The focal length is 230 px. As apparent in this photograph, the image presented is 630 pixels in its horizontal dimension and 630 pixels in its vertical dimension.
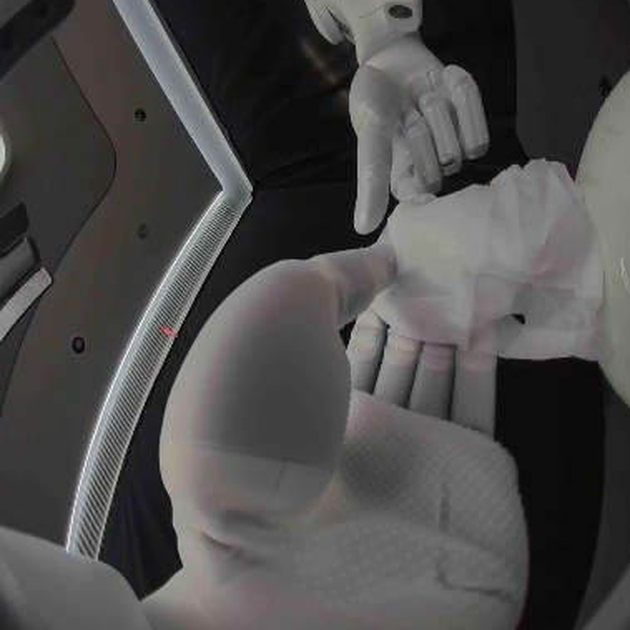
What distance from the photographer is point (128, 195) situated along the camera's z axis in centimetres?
88.3

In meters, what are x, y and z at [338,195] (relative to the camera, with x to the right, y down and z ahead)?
(0.111, -0.459, 1.015)

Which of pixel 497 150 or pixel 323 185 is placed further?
pixel 323 185

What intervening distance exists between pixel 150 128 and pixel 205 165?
38.7 cm

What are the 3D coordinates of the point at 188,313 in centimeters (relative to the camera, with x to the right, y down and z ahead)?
(-73.1, 0.5, 119.3)

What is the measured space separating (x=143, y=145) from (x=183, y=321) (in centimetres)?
83.5

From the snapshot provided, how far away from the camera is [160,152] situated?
952 mm

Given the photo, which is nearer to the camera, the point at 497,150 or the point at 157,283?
the point at 497,150

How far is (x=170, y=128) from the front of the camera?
95.3cm

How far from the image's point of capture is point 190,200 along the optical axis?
3.787 feet

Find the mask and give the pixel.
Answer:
(492, 276)

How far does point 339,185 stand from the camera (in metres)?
1.049

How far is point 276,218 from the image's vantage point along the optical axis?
118.0cm

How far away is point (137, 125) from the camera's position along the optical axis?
0.814 m

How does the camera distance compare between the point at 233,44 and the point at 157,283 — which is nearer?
the point at 233,44

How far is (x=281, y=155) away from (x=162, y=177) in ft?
2.352

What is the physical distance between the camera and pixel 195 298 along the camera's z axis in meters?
1.234

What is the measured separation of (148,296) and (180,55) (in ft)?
3.815
